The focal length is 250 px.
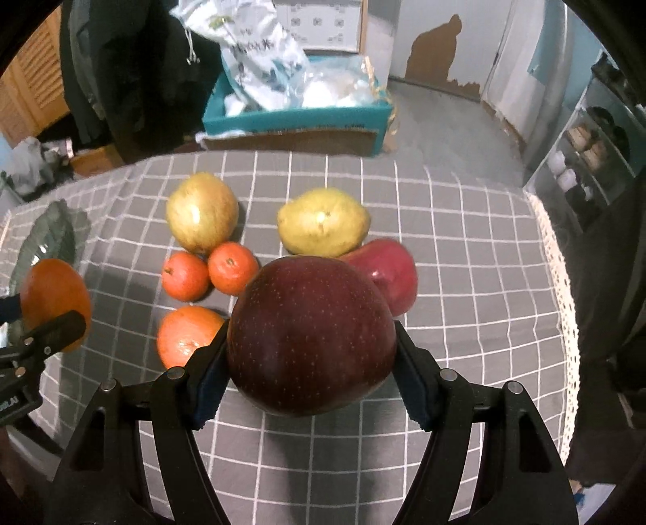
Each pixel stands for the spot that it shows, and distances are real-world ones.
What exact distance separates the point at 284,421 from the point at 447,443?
0.540ft

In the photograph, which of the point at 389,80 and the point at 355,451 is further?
the point at 389,80

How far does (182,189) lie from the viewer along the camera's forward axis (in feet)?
0.65

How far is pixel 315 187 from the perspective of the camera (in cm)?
26.2

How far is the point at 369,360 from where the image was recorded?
7.3 cm

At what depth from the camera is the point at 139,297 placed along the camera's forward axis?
0.686 feet

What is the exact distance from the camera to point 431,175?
25.7 cm

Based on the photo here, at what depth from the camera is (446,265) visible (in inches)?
9.22

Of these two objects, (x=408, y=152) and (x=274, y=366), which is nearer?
(x=274, y=366)

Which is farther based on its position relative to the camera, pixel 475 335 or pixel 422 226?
pixel 422 226

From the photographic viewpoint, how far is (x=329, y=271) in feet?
0.28

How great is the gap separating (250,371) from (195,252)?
161mm

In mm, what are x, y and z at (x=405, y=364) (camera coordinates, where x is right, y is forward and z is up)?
(34, 81, -38)

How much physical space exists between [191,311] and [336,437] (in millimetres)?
152

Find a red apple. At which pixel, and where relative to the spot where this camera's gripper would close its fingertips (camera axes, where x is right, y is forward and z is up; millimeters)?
(387,275), offset (49, 33, 27)

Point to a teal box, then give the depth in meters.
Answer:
(298, 117), 0.381 meters

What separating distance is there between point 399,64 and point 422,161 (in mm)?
843

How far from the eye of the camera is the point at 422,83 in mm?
1160

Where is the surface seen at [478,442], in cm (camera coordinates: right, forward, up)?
(15.7, 14.8, -17.2)
